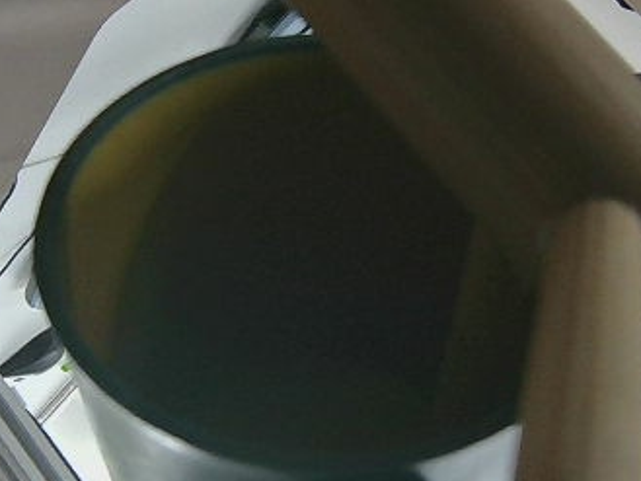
From the lens, the spot at pixel (205, 209) is about 154 millimetres away.
Depth-wise, the spot at pixel (37, 4) exceeds the spot at pixel (396, 69) by 316 millimetres.
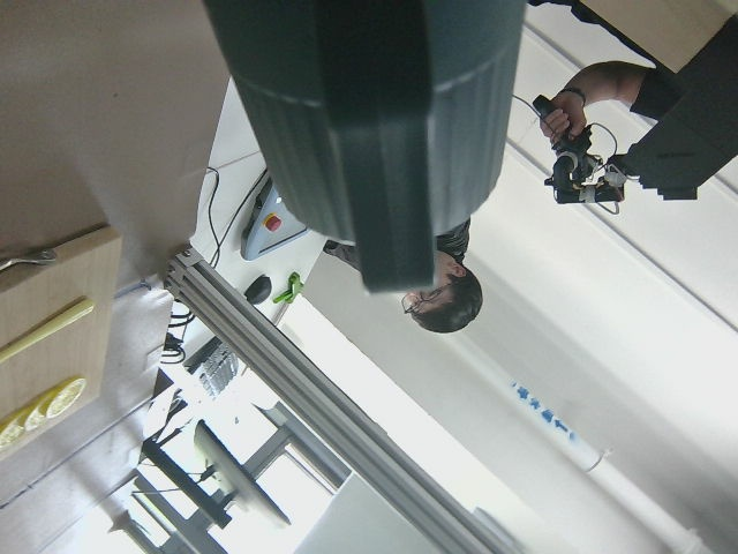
From the lens, the spot at pixel (715, 155) is about 829 millimetres away.
Depth-wise, the spot at pixel (127, 450) exceeds the spot at pixel (72, 79) by 735 millimetres.
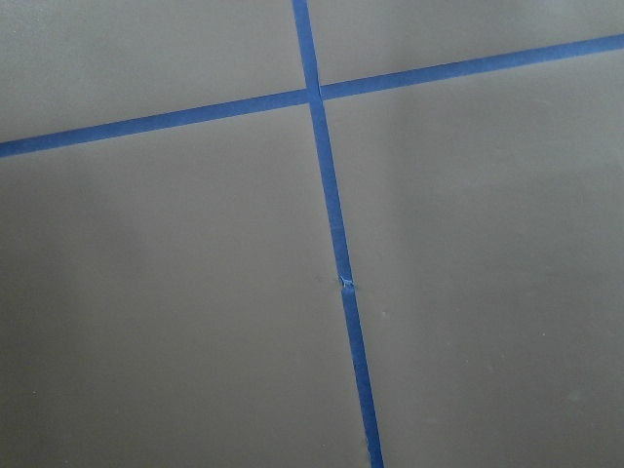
From the lens, the spot at pixel (268, 201) is about 317 millimetres away.
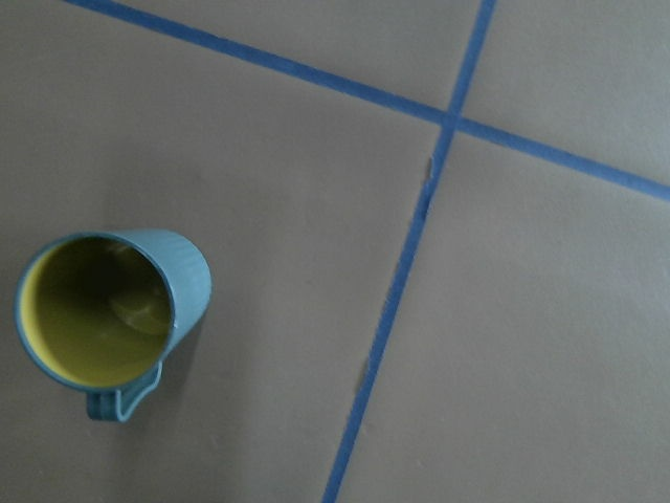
From the lens, the spot at pixel (452, 479) is about 365 millimetres away.
